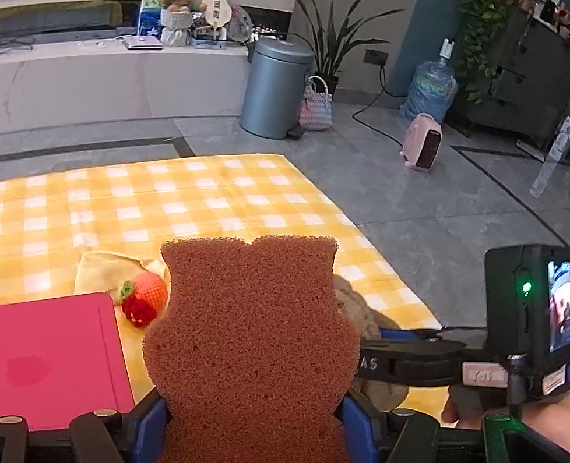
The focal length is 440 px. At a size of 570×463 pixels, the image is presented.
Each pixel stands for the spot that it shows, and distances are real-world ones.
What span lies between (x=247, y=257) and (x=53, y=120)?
163.4cm

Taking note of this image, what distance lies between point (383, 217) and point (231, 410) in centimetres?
133.7

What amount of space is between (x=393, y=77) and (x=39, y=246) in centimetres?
229.0

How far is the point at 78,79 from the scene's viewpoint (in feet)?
4.617

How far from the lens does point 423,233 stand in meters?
1.389

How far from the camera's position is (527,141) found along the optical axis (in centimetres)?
283.7

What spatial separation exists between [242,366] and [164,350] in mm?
23

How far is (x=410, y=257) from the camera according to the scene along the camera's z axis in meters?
1.255

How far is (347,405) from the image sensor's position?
115 mm

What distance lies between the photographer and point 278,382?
11.5 cm

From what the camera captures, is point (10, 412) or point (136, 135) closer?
point (10, 412)

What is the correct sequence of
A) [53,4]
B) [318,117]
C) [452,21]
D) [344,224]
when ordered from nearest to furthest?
[344,224] → [53,4] → [318,117] → [452,21]

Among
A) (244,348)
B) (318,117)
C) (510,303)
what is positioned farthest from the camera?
(318,117)

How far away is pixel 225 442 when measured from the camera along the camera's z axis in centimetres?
11.1

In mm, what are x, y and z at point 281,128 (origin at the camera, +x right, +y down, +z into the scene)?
(-12, -409, 1705)

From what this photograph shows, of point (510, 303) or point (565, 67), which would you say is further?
point (565, 67)

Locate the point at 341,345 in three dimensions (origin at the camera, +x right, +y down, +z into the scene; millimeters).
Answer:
(16, 32, 119)

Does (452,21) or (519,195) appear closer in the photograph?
(519,195)

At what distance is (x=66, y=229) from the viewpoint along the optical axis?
1.518 feet

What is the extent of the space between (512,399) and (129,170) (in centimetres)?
56.0

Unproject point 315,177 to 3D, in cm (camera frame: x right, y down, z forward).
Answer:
(10.8, -19.1, 152.2)

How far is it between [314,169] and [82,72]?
927 millimetres

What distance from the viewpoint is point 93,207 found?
507 mm
